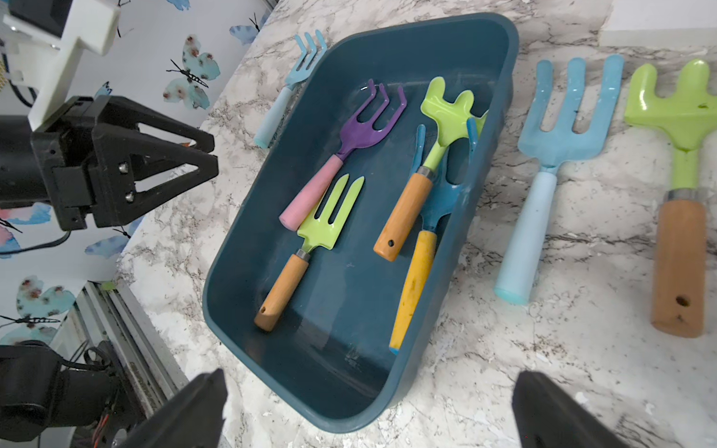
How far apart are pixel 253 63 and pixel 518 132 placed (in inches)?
22.56

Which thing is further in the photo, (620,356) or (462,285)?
(462,285)

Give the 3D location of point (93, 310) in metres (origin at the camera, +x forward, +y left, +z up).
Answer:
(0.602, 0.489, -0.148)

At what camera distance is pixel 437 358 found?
0.268 metres

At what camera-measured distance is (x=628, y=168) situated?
0.812 feet

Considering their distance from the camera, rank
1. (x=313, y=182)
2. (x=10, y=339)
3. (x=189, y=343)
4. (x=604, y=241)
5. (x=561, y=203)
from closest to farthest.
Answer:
(x=604, y=241), (x=561, y=203), (x=313, y=182), (x=189, y=343), (x=10, y=339)

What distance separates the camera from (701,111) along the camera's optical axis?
0.228 metres

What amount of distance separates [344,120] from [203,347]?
0.330 m

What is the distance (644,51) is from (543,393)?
12.94 inches

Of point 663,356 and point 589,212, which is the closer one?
point 663,356

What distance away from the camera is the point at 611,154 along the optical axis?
25.7 cm

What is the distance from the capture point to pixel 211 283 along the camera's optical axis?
0.348 meters

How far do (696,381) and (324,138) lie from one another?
1.289 ft

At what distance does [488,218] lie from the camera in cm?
28.8

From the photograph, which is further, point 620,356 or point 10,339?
point 10,339

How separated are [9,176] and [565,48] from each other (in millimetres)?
457

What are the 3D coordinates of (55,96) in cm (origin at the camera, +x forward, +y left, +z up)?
(20.1, 19.1, 7.5)

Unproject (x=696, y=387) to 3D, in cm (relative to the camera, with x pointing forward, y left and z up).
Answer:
(18.9, -19.7, -8.9)

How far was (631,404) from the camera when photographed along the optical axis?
20.0 cm

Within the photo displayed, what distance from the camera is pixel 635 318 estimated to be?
0.701ft

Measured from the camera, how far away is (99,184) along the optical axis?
21.3 centimetres

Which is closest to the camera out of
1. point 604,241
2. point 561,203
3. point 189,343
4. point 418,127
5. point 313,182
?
point 604,241

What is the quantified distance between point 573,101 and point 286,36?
0.547 m
